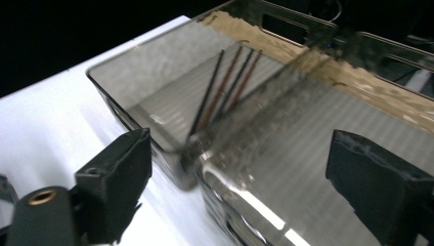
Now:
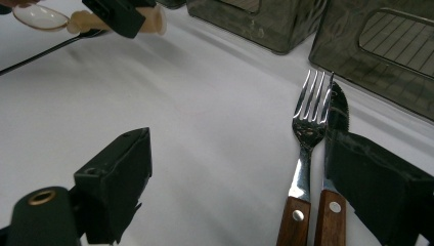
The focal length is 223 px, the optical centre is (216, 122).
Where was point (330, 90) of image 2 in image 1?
out of view
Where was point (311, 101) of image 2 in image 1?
out of view
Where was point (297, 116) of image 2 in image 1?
out of view
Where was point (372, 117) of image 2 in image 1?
out of view
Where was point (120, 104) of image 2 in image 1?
out of view
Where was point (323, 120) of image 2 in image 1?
out of view
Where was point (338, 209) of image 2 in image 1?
out of view
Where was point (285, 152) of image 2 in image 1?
out of view
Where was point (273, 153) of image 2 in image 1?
out of view
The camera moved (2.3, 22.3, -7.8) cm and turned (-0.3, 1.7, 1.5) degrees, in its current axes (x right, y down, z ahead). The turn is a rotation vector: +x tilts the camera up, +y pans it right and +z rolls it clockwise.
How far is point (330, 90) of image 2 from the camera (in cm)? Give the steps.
Same point in image 1: out of view, so can't triangulate
Estimated depth ≈ 18.4 cm
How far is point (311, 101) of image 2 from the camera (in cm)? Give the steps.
Same point in image 1: out of view, so can't triangulate
Estimated depth ≈ 18.0 cm
